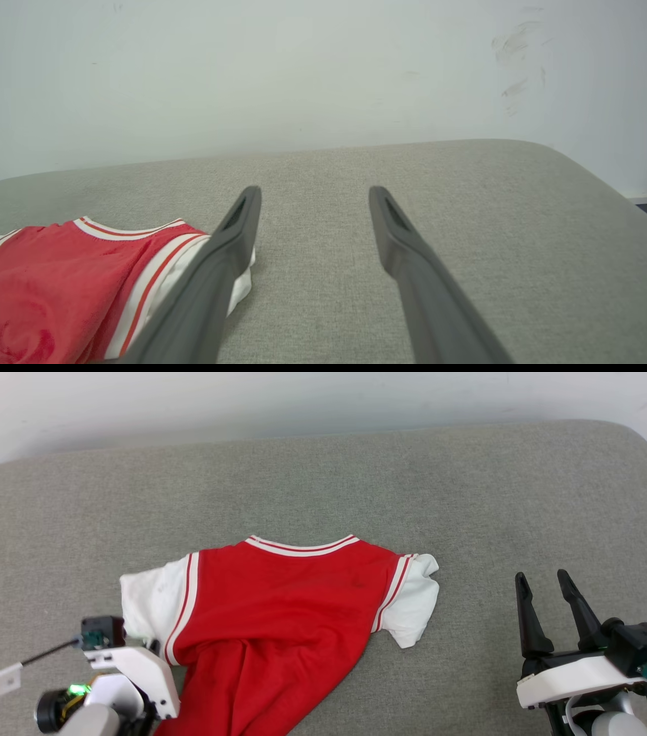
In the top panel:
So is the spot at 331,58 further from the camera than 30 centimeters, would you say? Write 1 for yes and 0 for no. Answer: 1
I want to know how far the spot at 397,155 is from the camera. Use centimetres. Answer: 40.5 centimeters
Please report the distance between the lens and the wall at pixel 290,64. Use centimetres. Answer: 52.8 centimeters
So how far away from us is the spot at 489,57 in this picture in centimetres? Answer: 51.4 centimeters
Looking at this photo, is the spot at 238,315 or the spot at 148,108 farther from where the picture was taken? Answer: the spot at 148,108
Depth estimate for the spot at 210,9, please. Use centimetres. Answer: 47.8 centimeters
